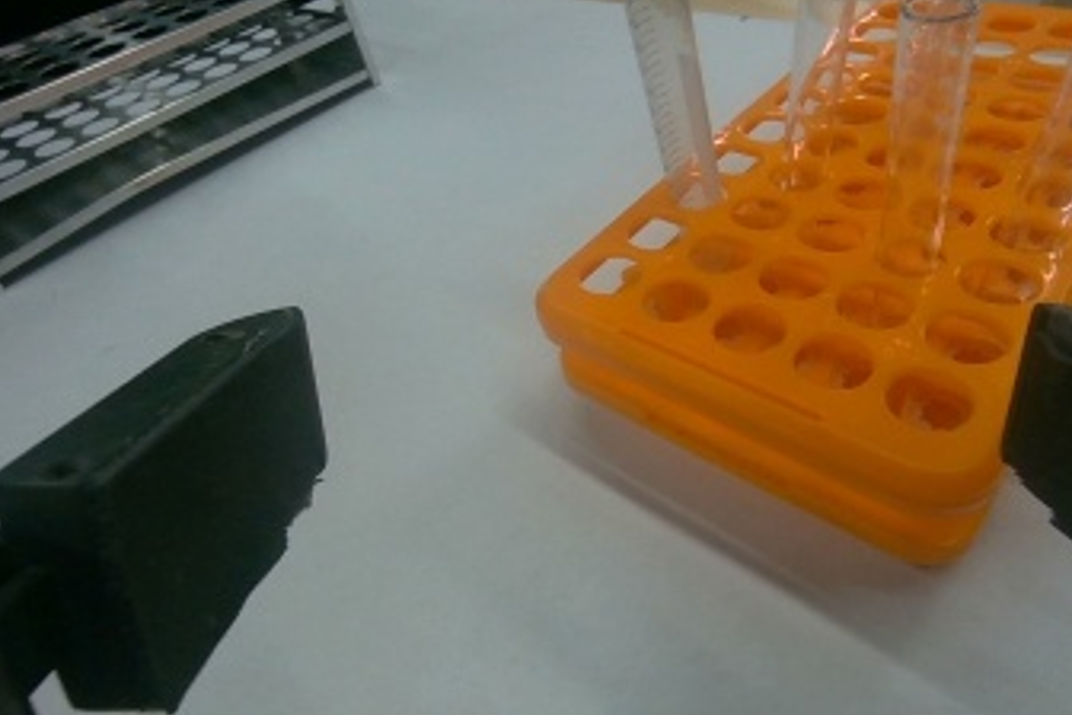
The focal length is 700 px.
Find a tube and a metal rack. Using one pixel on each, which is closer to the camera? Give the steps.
Tube: pixel (939, 14), depth ≈ 13.8 cm
Metal rack: pixel (106, 103), depth ≈ 35.4 cm
Compare the depths: 13.8 < 35.4
Closer: tube
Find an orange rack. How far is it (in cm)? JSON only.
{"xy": [818, 368], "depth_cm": 16.8}
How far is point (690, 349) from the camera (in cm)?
17.0
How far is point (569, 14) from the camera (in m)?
0.499
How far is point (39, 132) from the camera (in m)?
0.341
